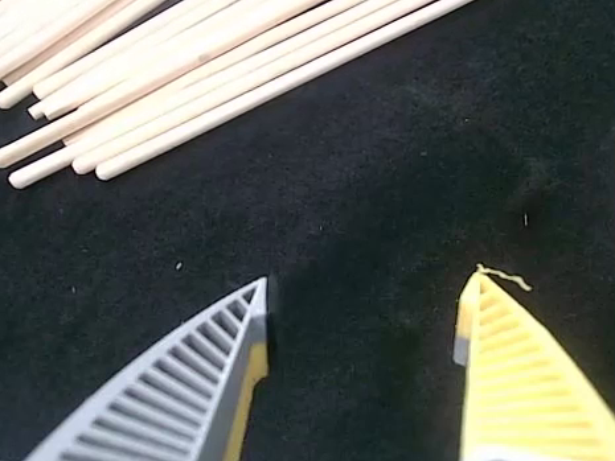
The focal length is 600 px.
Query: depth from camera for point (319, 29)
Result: 21.2 centimetres
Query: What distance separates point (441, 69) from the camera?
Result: 21.3 centimetres
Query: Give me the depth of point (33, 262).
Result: 18.5 centimetres
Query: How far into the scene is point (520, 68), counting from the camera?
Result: 21.5 centimetres
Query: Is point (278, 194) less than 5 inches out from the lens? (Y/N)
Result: N
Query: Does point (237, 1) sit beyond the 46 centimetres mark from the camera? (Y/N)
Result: N
